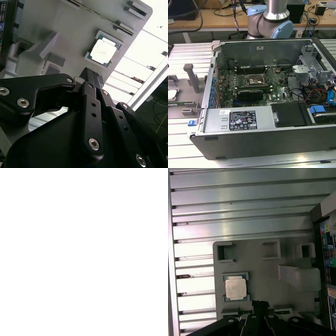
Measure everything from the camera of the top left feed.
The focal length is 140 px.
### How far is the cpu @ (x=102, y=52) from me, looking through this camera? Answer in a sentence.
The depth of the cpu @ (x=102, y=52) is 27.9 centimetres.

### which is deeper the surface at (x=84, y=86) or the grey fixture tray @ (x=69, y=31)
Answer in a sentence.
Depth comparison of the surface at (x=84, y=86) and the grey fixture tray @ (x=69, y=31): the farther is the grey fixture tray @ (x=69, y=31).

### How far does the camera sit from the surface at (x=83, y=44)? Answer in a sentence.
The range from the camera to the surface at (x=83, y=44) is 28.5 centimetres.

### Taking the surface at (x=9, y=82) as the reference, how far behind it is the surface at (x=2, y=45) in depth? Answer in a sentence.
The additional distance from the camera to the surface at (x=2, y=45), beyond the surface at (x=9, y=82), is 19.4 centimetres.

